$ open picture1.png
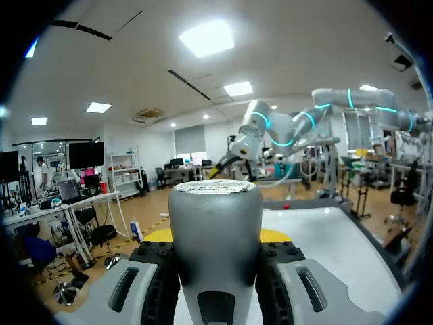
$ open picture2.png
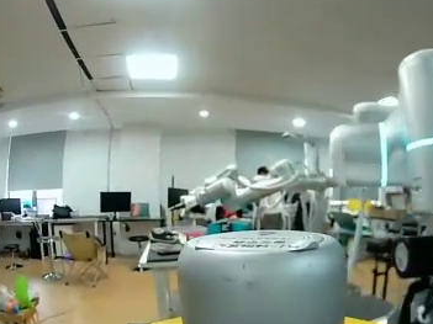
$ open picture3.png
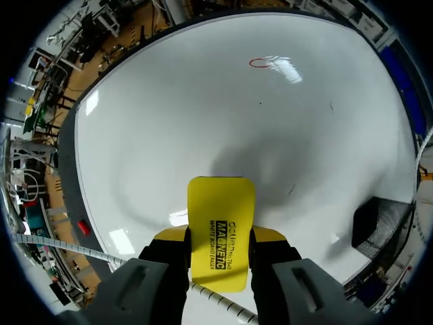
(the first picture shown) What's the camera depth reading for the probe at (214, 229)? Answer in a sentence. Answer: Relative to the camera, the probe at (214, 229) sits at a depth of 0.06 meters.
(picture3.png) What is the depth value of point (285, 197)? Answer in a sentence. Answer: Along the camera's viewing axis, point (285, 197) is 0.14 meters out.
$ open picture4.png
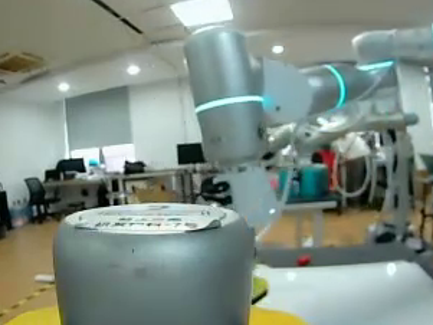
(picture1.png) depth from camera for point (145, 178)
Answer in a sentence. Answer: By my estimate, point (145, 178) is 4.63 meters from the camera.
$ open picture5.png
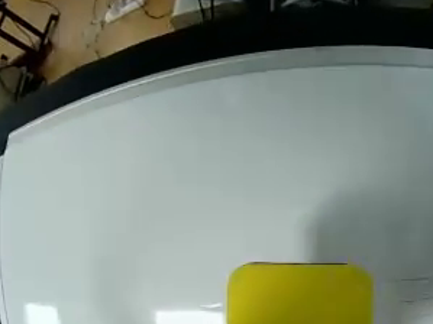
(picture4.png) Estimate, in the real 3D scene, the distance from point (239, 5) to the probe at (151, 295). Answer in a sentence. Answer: The distance separating point (239, 5) and the probe at (151, 295) is roughly 3.54 meters.
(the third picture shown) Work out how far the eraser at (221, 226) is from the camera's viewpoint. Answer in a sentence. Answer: The eraser at (221, 226) has a depth from the camera of 0.09 meters.
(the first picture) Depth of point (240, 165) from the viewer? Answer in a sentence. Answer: Relative to the camera, point (240, 165) sits at a depth of 4.99 meters.
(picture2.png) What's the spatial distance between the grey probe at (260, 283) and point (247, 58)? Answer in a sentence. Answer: The 3D distance between the grey probe at (260, 283) and point (247, 58) comes to 3.12 meters.
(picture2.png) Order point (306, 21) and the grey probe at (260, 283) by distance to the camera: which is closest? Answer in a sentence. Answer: In the comparison between point (306, 21) and the grey probe at (260, 283), the closer to the camera is the grey probe at (260, 283).
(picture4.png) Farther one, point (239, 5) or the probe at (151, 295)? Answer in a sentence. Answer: Between point (239, 5) and the probe at (151, 295), the more distant from the lens is point (239, 5).
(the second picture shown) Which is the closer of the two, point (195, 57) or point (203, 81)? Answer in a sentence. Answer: Between point (195, 57) and point (203, 81), the one more in the foreground is point (195, 57).
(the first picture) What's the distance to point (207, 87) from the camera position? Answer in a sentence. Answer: The camera sees point (207, 87) at a depth of 2.87 meters.
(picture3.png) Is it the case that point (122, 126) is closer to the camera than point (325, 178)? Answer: no
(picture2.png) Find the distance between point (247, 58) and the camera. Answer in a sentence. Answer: The camera sees point (247, 58) at a depth of 2.89 meters.
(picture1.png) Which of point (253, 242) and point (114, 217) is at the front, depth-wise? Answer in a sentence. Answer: Of point (253, 242) and point (114, 217), nearest the camera position is point (253, 242).
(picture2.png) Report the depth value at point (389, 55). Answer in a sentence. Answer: From where the picture was taken, point (389, 55) is about 2.29 meters away.
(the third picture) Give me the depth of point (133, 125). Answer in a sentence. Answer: Point (133, 125) has a depth from the camera of 0.17 meters.
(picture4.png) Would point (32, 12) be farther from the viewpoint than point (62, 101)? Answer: no
